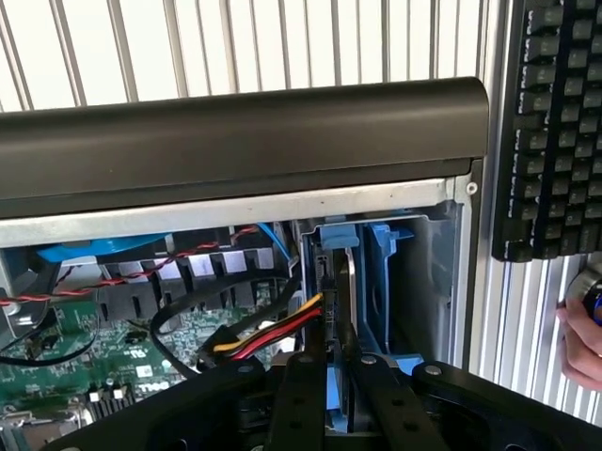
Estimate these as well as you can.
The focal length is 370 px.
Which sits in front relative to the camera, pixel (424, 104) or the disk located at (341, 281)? Pixel (424, 104).
